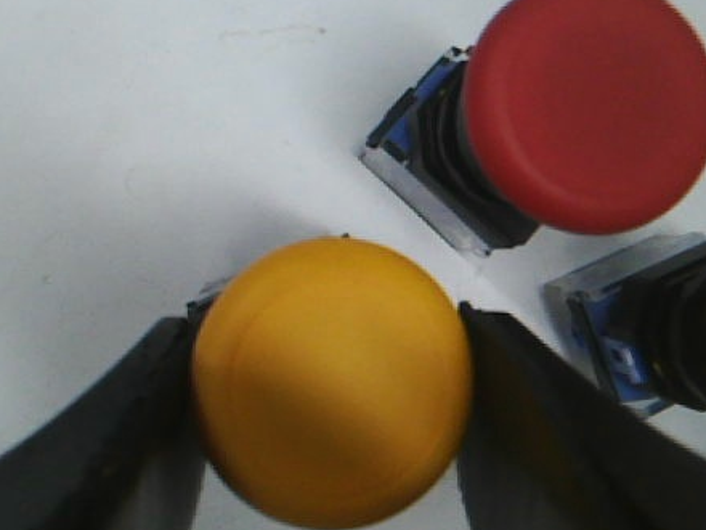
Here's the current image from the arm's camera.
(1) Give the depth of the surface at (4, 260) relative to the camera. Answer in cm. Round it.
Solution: 17 cm.
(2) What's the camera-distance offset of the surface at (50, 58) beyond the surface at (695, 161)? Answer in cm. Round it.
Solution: 5 cm.
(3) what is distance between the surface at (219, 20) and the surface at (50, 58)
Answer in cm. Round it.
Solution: 4 cm.
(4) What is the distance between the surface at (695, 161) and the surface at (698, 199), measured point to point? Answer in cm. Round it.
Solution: 9 cm.
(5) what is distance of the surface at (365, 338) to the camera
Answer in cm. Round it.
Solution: 11 cm.
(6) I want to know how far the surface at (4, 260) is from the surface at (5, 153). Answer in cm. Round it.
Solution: 2 cm.
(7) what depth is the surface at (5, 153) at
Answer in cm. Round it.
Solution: 17 cm.
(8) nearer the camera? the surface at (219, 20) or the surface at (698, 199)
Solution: The surface at (219, 20).
